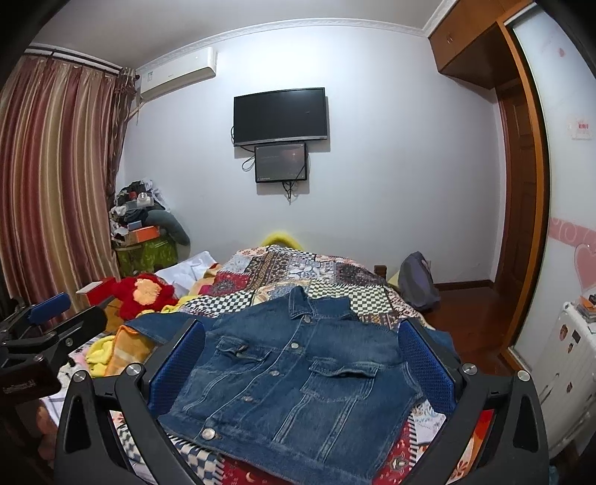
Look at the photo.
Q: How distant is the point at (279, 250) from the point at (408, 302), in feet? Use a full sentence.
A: In the real scene, the point at (408, 302) and the point at (279, 250) are separated by 3.5 feet, point to point.
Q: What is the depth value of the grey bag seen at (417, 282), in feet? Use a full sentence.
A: The range from the camera to the grey bag seen at (417, 282) is 5.2 feet.
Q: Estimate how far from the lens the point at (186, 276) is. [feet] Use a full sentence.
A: The point at (186, 276) has a depth from the camera of 3.6 feet.
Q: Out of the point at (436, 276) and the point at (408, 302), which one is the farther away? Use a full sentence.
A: Of the point at (436, 276) and the point at (408, 302), the more remote from the camera is the point at (436, 276).
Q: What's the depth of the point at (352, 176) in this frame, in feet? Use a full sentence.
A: The point at (352, 176) is at a depth of 5.5 feet.
